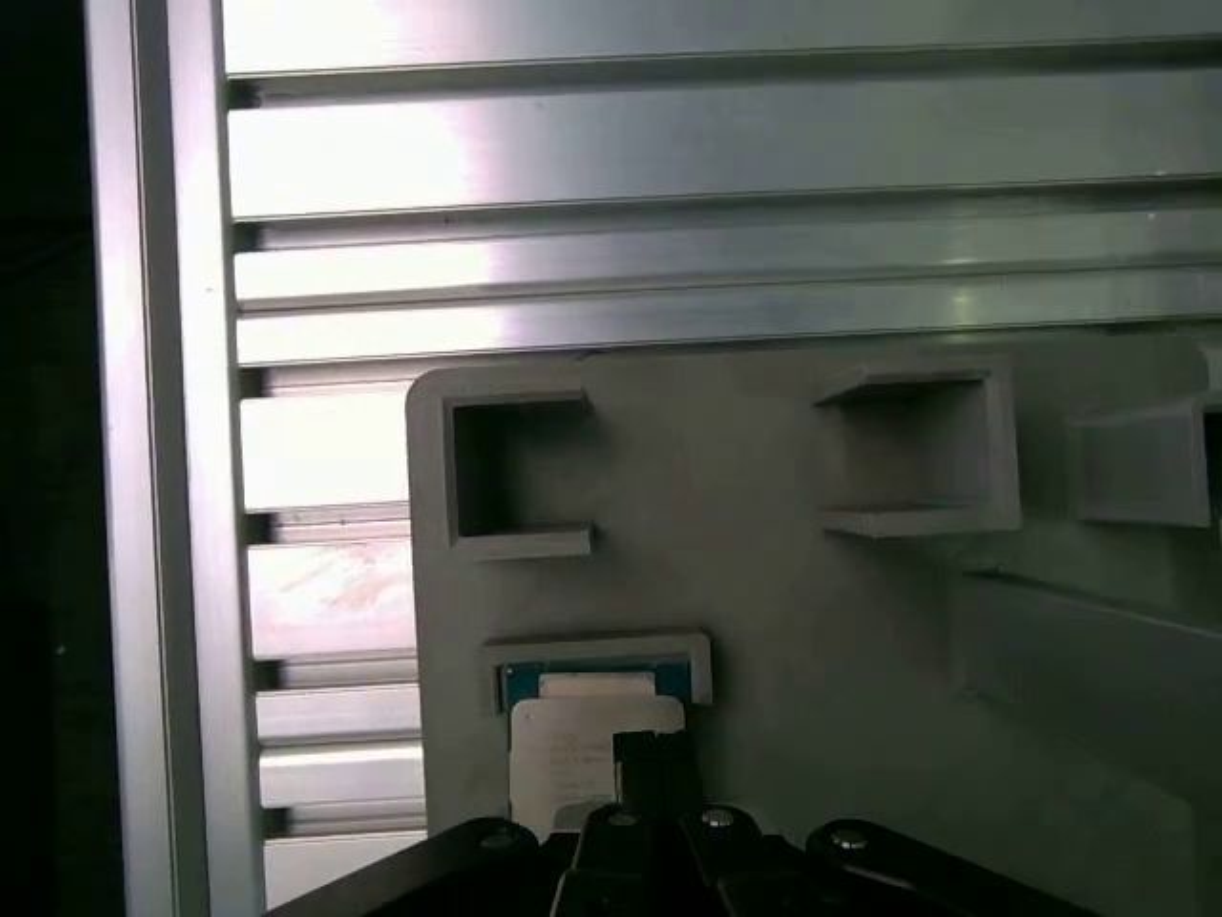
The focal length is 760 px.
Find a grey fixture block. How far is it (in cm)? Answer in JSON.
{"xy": [919, 428], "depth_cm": 19.9}
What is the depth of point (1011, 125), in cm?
21.1
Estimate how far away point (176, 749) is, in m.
0.203
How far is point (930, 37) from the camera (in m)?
0.211
